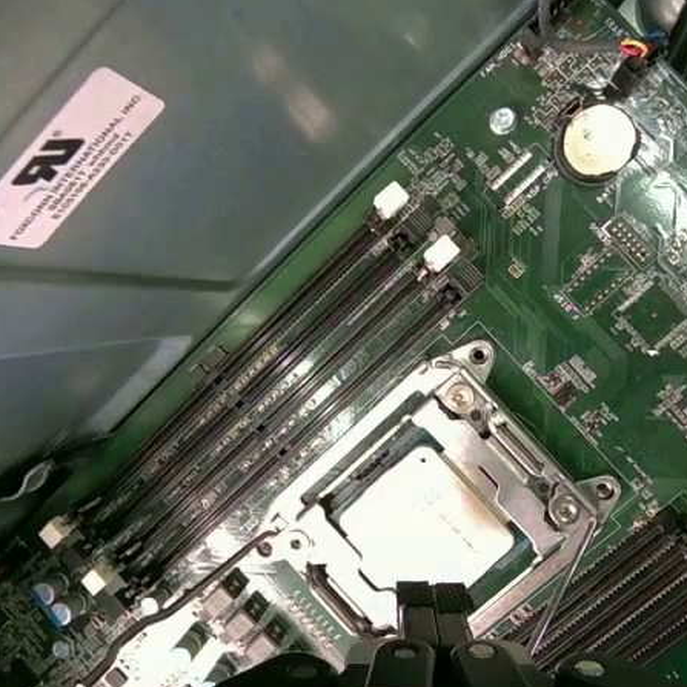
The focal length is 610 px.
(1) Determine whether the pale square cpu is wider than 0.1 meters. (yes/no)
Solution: no
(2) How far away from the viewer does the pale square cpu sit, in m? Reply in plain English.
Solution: The pale square cpu lies at roughly 0.184 meters from the camera.
